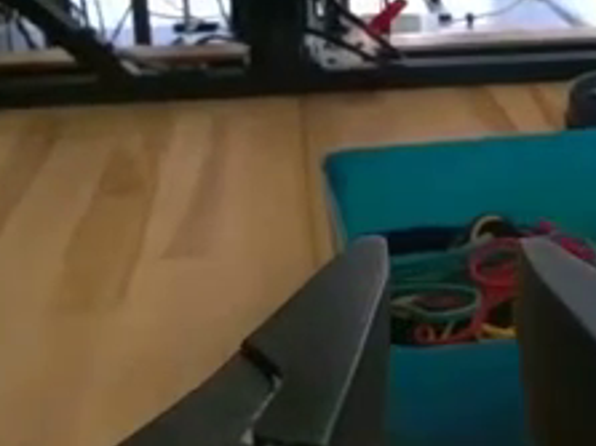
Camera-to-surface at (134, 161) range?
The range from the camera to the surface at (134, 161) is 63.3cm.
Out of the surface at (81, 41) and the surface at (255, 161), which one is the farther away?
Of the surface at (81, 41) and the surface at (255, 161), the one with the larger depth is the surface at (81, 41).
how much further is the surface at (36, 214) than the surface at (506, 148) from the cam
The depth of the surface at (36, 214) exceeds that of the surface at (506, 148) by 9.9cm.
Please tell me the depth of the surface at (316, 180) as seen from the camera.
Measured from the camera, the surface at (316, 180) is 58.9cm away.
The surface at (148, 134) — depth?
As far as I can tell, the surface at (148, 134) is 68.2cm from the camera.
